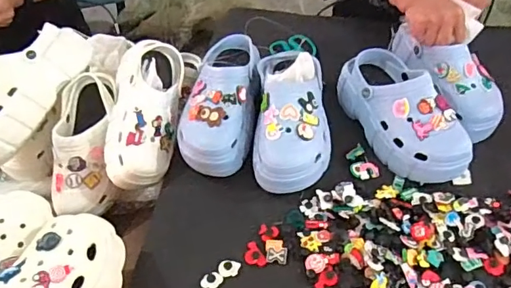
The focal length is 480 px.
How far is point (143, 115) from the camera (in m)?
0.724
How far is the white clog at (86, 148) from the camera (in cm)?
79.9
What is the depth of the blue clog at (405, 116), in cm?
74.1
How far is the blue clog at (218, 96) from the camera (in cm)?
75.6
